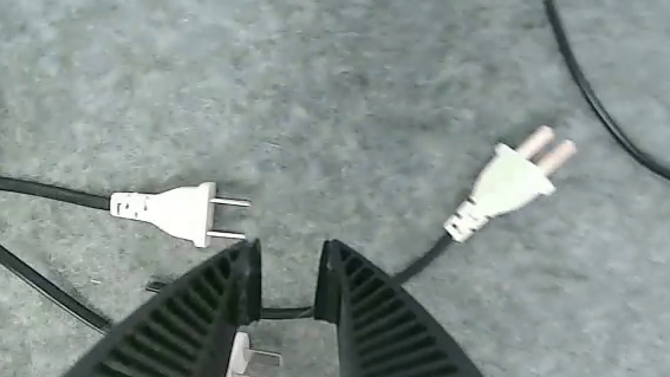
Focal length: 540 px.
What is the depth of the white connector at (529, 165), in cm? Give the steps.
Real span: about 4.7 cm
Opposite edges: (462, 203), (572, 142)
Span in the image = sqrt((572 - 462)^2 + (203 - 142)^2) = 126 px
Distance from the camera = focal length * real span / span in the image = 540 * 4.7 / 126 = 20.1 cm
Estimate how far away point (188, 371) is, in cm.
8.9
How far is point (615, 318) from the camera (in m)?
0.210
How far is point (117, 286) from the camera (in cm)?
21.5
